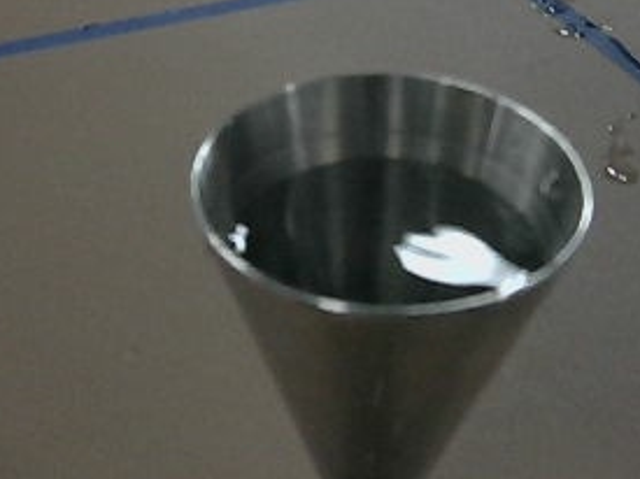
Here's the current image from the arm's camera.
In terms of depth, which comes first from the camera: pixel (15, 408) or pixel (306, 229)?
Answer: pixel (306, 229)
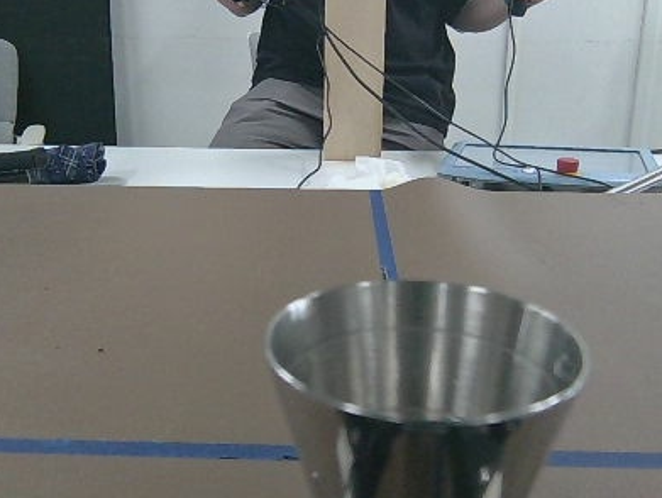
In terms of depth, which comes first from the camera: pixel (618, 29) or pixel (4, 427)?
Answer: pixel (4, 427)
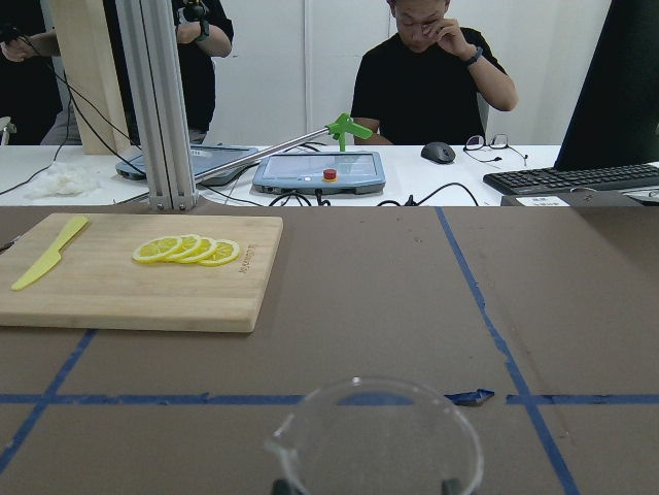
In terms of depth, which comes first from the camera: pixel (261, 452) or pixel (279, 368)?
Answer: pixel (261, 452)
